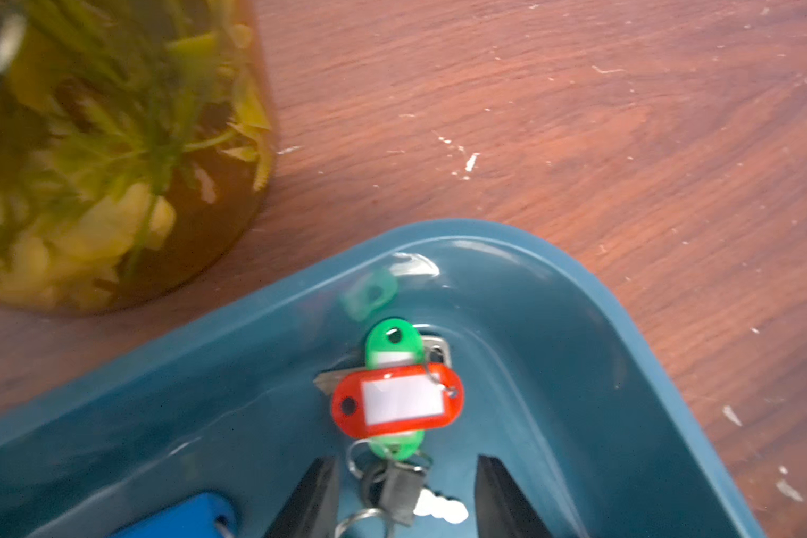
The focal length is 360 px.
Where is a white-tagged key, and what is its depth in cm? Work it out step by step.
Location: (436, 506)
Endpoints: (418, 500), (466, 518)
Size in pixels = √((466 - 418)² + (518 - 500)²) = 51 px
Actual size ≈ 1.9 cm
Depth = focal length × actual size / size in pixels = 360 × 1.9 / 51 = 13.4 cm
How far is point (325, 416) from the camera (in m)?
0.132
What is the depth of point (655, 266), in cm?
17.1
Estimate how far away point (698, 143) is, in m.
0.194
